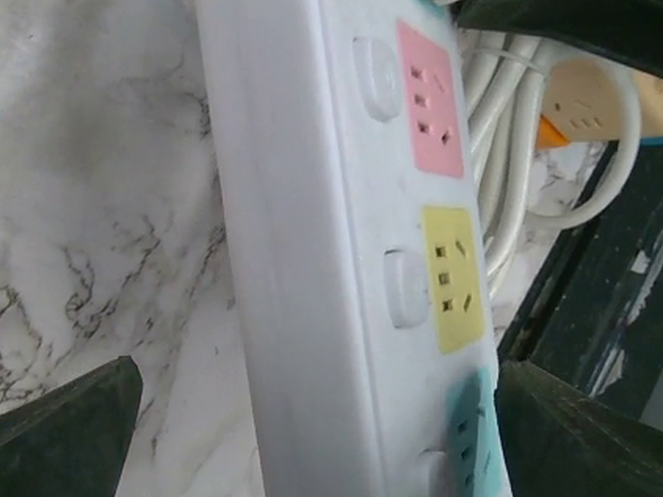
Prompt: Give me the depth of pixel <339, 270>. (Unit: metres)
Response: Approximately 0.105 m.

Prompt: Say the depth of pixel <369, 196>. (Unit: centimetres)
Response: Approximately 11.2 cm.

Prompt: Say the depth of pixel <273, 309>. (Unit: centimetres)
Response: Approximately 11.0 cm.

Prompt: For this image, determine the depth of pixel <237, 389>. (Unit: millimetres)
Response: Approximately 267 mm.

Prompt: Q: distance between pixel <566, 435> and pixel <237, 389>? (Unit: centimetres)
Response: Approximately 19.0 cm.

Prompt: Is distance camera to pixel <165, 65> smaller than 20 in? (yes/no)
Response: Yes.

